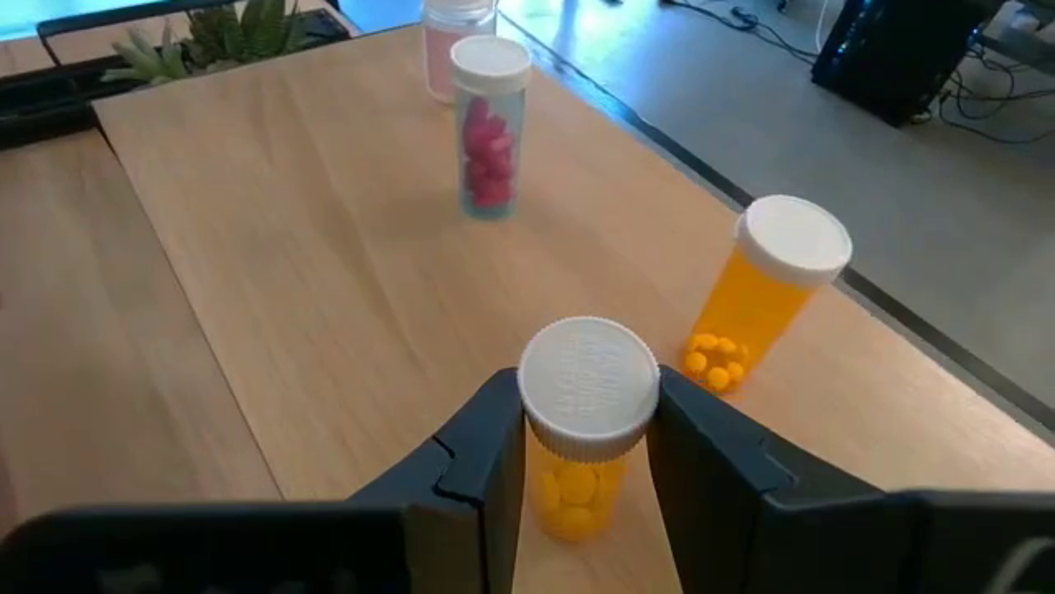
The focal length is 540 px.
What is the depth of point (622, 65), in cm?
239.0
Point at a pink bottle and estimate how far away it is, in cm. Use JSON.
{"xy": [459, 25], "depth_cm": 22.9}
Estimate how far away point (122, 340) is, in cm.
32.4
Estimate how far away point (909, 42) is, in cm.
212.3
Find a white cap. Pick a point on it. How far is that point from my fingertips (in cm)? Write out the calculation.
Where the fingertips would meet: at (590, 389), depth ≈ 10.9 cm
White cap: at (587, 373), depth ≈ 9.7 cm
Ahead = object depth - fingertip depth = 9.7 - 10.9 = -1.2 cm
Right of the fingertips ≈ -0.2 cm
Down from the fingertips ≈ -0.5 cm
Straight-line distance = √(ahead² + right² + down²) = √((-1.2)² + (-0.2)² + (-0.5)²) = 1.3 cm
